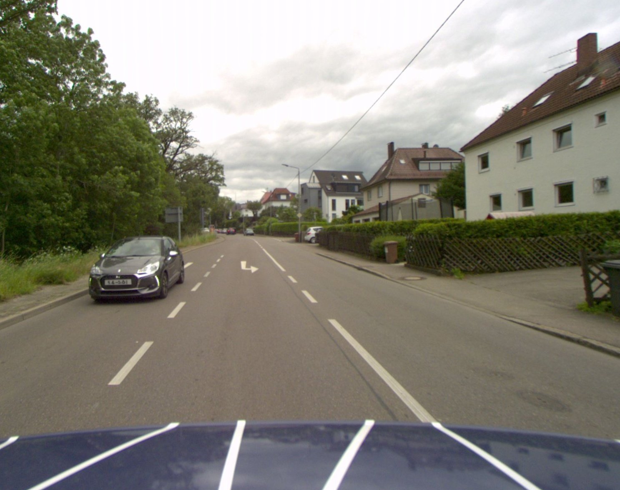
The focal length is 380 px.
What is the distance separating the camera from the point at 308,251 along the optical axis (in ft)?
87.7

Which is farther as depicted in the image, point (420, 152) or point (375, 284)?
point (420, 152)

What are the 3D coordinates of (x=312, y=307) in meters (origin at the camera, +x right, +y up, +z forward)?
(-0.06, -1.29, 8.15)

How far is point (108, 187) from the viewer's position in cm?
2056

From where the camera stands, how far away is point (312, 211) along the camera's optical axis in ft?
220

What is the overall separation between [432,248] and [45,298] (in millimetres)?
11292

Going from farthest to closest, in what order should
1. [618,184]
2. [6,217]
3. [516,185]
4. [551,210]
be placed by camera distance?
[516,185]
[551,210]
[618,184]
[6,217]

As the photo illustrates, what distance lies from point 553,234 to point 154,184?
22.7 m

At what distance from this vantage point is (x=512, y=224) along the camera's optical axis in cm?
1287

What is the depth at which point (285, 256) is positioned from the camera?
71.9 ft

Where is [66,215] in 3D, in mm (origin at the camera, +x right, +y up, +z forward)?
(-13372, 1574, 18558)

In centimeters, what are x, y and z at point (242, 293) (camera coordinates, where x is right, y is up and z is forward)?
(-184, -127, 973)

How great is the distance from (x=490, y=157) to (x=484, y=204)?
3.11 m

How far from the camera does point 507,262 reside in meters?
12.6

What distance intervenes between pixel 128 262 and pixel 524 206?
907 inches

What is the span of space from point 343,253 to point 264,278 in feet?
36.2

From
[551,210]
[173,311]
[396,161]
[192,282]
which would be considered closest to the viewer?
[173,311]

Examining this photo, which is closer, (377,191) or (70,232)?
(70,232)

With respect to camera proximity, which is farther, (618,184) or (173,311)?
(618,184)

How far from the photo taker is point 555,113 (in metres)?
21.6

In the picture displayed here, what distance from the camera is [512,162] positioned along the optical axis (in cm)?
2507

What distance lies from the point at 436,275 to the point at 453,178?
2418cm

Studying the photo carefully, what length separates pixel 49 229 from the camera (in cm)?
1750
